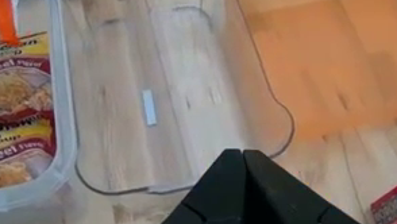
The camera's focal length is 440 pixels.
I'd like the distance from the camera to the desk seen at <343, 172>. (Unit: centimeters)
43.9 centimeters
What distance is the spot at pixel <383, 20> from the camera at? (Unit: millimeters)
521 millimeters
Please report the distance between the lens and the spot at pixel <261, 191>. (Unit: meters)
0.083 meters
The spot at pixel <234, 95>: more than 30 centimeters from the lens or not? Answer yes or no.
Yes
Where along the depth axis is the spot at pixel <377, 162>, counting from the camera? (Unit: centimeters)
44.4 centimeters
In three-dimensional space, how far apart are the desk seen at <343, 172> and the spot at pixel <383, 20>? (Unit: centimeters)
20.5 centimeters
